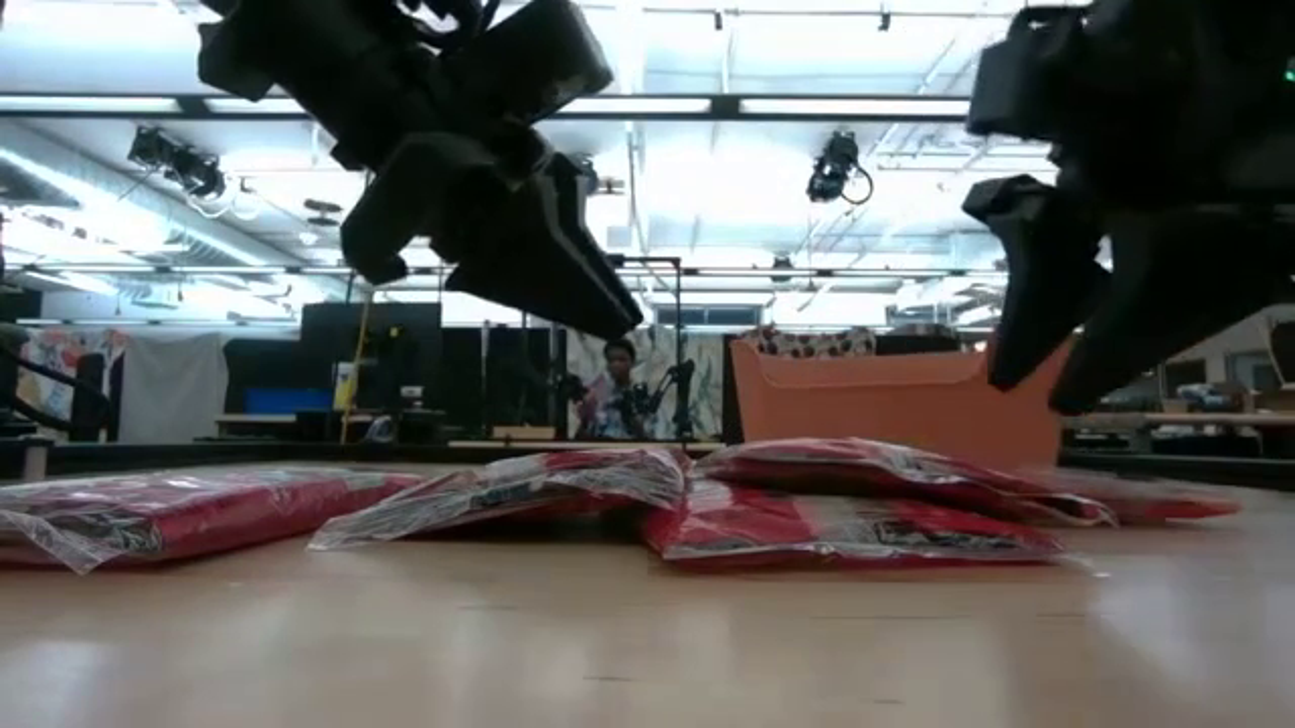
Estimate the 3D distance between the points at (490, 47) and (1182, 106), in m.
0.25
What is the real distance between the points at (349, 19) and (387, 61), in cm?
2.3
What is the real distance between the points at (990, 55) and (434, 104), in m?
0.22
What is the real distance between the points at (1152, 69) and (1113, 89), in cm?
1.1
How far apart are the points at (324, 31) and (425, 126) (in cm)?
10.4
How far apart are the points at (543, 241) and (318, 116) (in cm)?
11.4
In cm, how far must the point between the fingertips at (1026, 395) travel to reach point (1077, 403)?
2.6
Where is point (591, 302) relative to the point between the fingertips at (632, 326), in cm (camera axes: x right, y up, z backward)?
-1.7, 0.9, 2.4
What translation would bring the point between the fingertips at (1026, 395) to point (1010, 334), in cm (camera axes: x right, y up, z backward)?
0.2, 2.6, -1.6
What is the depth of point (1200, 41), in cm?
23.3
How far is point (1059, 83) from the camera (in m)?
0.23
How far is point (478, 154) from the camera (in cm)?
20.7
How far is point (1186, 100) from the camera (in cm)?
22.7
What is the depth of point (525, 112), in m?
0.29
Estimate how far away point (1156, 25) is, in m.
0.21
